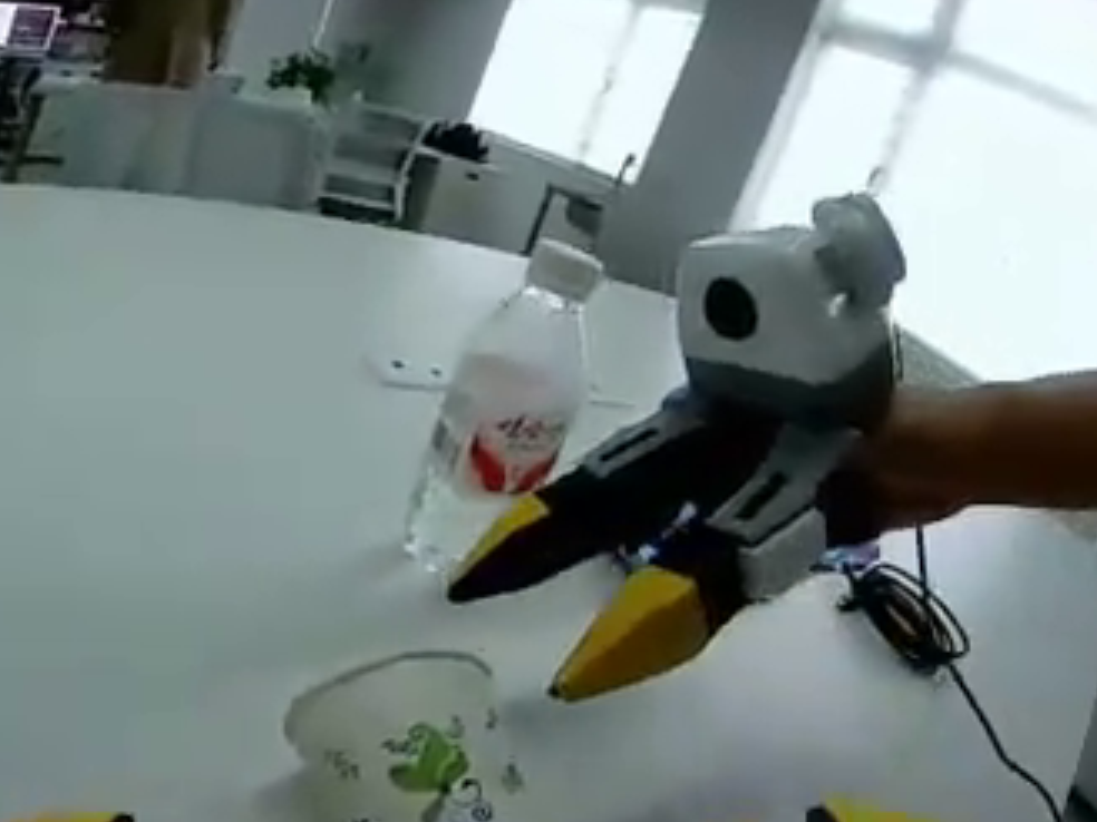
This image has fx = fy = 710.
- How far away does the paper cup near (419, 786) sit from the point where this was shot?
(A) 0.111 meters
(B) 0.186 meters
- B
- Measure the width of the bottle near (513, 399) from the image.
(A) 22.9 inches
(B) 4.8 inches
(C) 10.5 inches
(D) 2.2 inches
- D
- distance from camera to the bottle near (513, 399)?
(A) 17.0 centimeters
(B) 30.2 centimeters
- B
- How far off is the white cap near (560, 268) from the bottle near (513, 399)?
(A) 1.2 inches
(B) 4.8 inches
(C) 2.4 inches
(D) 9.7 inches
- C
